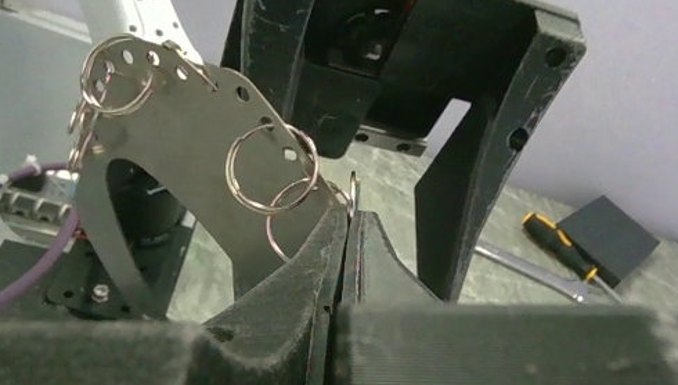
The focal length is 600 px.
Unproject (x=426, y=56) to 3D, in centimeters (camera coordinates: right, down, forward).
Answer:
(3.1, -4.8, 20.9)

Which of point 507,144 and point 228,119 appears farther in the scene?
point 507,144

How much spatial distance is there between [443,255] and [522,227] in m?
0.55

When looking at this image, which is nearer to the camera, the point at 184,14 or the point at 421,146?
the point at 421,146

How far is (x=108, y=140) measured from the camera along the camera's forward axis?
0.16 m

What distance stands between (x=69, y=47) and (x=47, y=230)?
0.942 feet

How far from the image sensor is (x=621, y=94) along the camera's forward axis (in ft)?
2.46

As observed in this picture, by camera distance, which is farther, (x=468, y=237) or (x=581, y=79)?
(x=581, y=79)

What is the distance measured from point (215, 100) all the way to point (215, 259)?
1.288 feet

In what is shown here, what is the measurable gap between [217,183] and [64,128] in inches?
18.89

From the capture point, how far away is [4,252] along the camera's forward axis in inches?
17.99

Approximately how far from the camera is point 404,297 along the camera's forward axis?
0.291 ft

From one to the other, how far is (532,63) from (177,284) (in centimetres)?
37.6

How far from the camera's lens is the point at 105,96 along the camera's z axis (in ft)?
0.53

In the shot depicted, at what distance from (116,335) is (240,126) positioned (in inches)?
4.81

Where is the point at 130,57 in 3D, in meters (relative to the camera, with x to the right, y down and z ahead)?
(-0.055, -0.036, 0.159)

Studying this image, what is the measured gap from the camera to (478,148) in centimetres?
21.5

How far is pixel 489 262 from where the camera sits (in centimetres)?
66.7

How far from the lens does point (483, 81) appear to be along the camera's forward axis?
0.22 metres

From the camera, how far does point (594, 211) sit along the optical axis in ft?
2.61

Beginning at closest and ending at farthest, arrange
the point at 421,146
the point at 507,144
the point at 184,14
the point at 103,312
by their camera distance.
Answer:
the point at 507,144 < the point at 421,146 < the point at 103,312 < the point at 184,14

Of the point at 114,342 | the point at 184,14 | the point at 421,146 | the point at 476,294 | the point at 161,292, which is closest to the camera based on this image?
the point at 114,342

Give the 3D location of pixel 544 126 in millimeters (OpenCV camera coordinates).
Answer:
(275, -88, 783)
